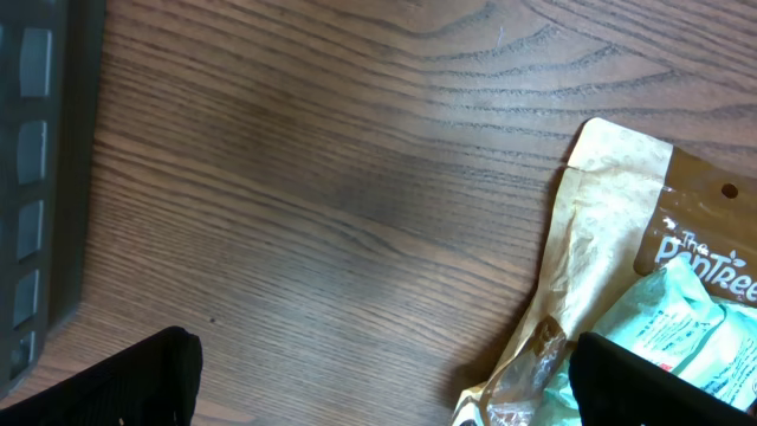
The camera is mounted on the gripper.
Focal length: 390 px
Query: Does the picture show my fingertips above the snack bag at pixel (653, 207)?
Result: No.
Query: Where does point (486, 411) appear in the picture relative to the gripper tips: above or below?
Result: Below.
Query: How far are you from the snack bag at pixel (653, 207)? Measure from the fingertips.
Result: 16.9 centimeters.
